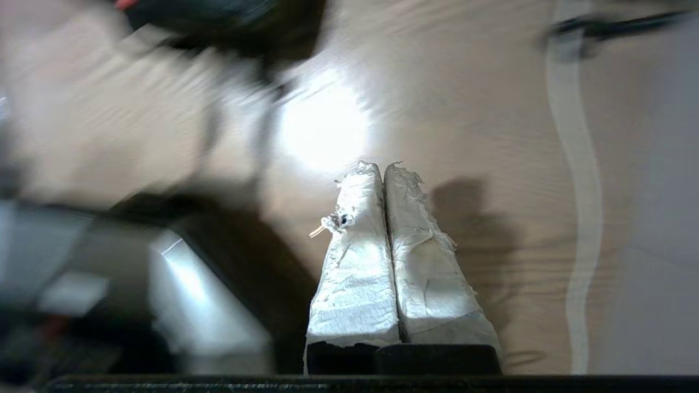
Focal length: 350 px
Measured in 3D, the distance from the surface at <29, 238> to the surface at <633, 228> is 32 inches.
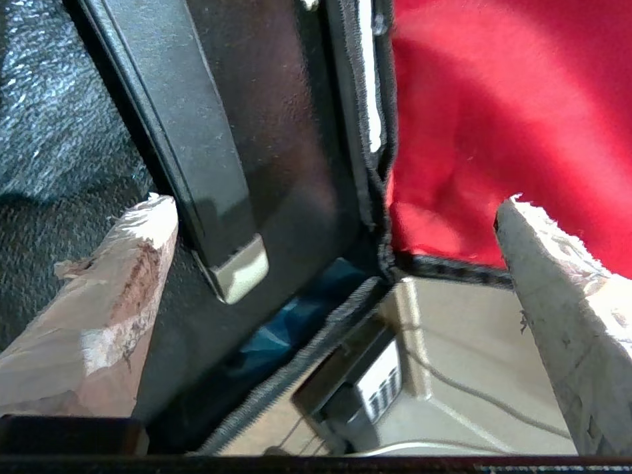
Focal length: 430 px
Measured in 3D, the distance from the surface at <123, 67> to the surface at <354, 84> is 4 inches.
